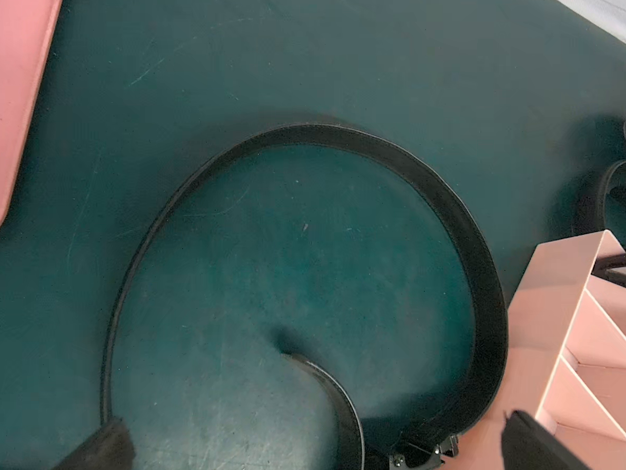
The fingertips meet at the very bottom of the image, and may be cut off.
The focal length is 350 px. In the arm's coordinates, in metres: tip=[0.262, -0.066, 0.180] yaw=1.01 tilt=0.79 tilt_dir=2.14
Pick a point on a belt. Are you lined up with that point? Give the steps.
Belt: at (426, 441)
Where the gripper would land if it went straight down: (208, 379)
Gap right in the picture ≈ 0.161 m
Gap up in the picture ≈ -0.048 m
Picture right, in the arm's axes = (cos(yaw), sin(yaw)) = (cos(1.01), sin(1.01)) = (0.532, 0.847)
Picture up, in the arm's axes = (-sin(yaw), cos(yaw)) = (-0.847, 0.532)
Move = gap right * picture right + gap up * picture up = 0.161 * (0.532, 0.847) + (-0.048) * (-0.847, 0.532) = (0.126, 0.111) m
New position = tip + move = (0.262, -0.066) + (0.126, 0.111) = (0.388, 0.045) m
Length of the move = sqrt(0.126^2 + 0.111^2) = 0.168 m
Lined up (within 0.02 m)? 0.168 >= 0.02, so no
